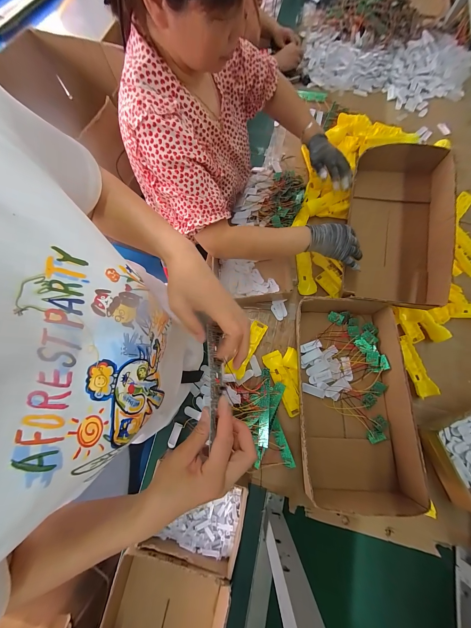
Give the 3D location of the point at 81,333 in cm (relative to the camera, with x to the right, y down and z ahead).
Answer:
(-13.4, 1.7, 19.7)

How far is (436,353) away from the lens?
2.034 feet

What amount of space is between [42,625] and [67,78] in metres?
1.929

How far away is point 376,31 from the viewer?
89.2 centimetres

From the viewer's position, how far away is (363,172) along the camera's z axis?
0.661 m

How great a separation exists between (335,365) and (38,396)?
0.553 metres

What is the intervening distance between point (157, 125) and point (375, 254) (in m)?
0.643

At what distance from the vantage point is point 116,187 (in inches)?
12.75

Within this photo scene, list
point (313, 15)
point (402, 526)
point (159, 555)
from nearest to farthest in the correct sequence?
1. point (159, 555)
2. point (402, 526)
3. point (313, 15)

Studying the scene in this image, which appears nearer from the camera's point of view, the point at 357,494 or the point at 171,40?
the point at 171,40

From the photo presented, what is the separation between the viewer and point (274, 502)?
52.6cm

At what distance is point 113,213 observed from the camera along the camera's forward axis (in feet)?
0.991

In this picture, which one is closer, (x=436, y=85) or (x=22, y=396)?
(x=22, y=396)

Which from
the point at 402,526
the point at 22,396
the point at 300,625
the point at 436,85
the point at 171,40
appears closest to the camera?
the point at 22,396

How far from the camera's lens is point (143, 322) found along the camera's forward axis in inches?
9.48

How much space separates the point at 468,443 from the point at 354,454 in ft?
0.993

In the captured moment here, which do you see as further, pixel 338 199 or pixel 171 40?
pixel 338 199

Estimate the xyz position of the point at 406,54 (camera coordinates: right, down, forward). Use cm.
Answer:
(67.2, -101.6, 89.3)

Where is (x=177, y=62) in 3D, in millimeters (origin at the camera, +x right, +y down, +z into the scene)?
(-105, -455, 409)

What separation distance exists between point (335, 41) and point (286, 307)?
1160 mm

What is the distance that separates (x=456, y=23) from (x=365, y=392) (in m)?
1.525

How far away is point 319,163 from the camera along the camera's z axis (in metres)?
0.637

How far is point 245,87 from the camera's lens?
1.939ft
